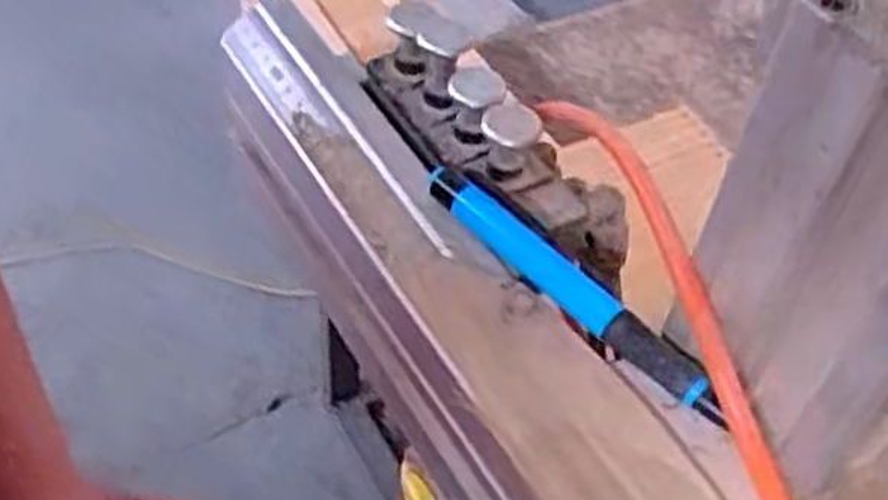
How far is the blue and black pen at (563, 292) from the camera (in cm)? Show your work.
Opposite edges: (429, 174), (709, 405)
Physical size parallel to the image plane ≈ 11.0 cm
Size in pixels = √((709 - 429)² + (405 - 174)²) = 363 px
Focal length ≈ 1050 px
Depth = focal length · physical size / size in pixels = 1050 · 11.0 / 363 = 31.8 cm
